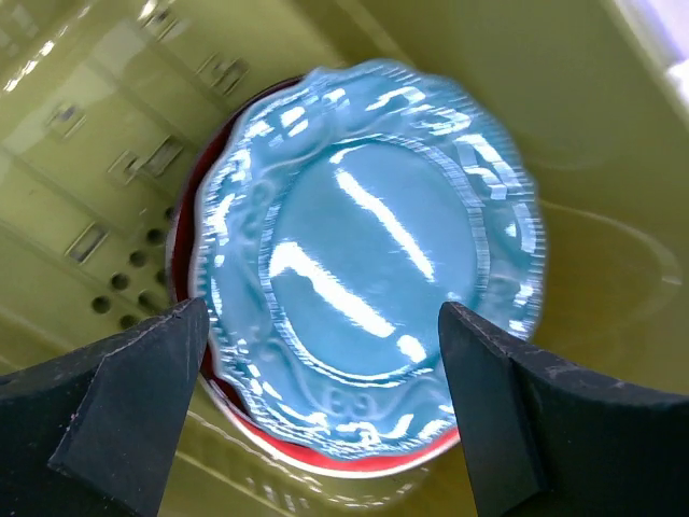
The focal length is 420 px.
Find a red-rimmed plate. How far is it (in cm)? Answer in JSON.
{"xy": [356, 465], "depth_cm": 22.9}
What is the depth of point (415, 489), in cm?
29.5
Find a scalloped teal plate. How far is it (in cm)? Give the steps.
Position in the image: (366, 259)
Edges: (243, 398), (482, 109)
Size in pixels = sqrt((482 - 243)^2 + (398 - 109)^2) = 375 px
Actual size: about 19.8 cm
Distance from the camera = focal length * actual size / size in pixels = 420 * 19.8 / 375 = 22.2 cm
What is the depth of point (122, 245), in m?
0.233
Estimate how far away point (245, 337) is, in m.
0.194
